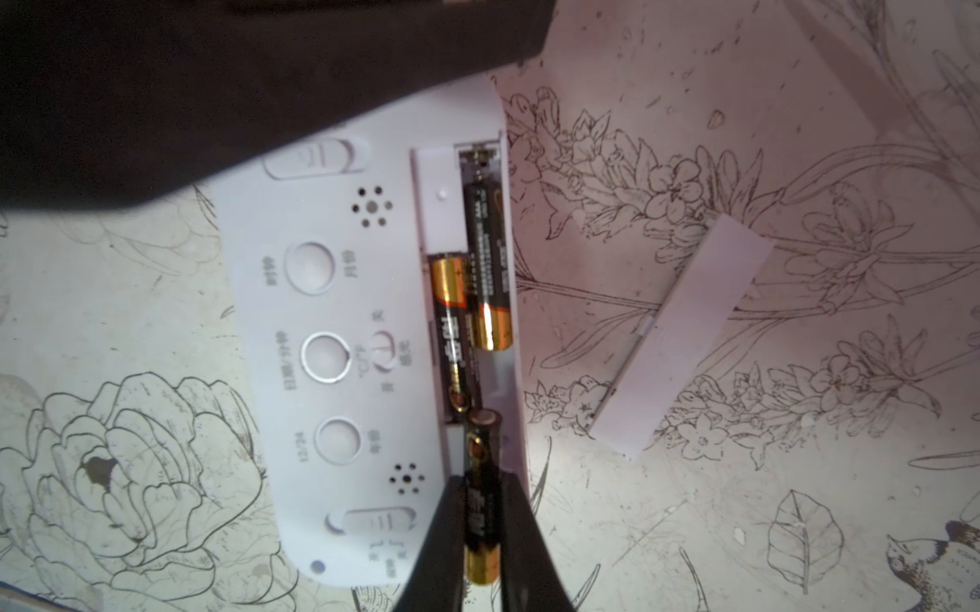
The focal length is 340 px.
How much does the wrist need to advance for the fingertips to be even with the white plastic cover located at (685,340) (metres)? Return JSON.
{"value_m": 0.053}
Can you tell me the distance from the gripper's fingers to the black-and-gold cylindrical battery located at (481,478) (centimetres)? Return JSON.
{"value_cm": 1.0}
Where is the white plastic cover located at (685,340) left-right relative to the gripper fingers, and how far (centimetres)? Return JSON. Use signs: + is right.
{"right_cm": 7.9}
